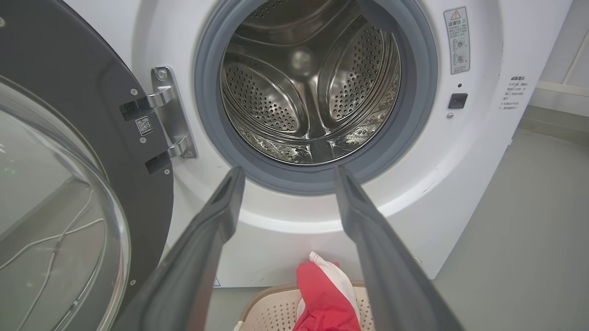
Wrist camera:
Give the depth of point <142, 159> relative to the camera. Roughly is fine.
It's 28 cm away.

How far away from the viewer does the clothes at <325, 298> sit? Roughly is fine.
That's 42 cm.

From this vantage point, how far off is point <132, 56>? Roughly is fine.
About 27 cm.

